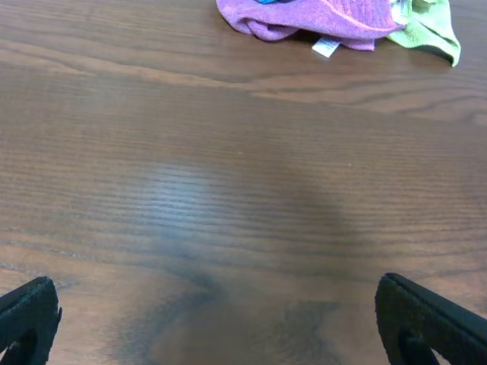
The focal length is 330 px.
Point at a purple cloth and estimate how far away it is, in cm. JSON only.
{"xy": [356, 20], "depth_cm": 32.6}
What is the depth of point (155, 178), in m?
0.237
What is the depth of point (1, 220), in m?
0.206
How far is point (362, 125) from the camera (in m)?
0.295
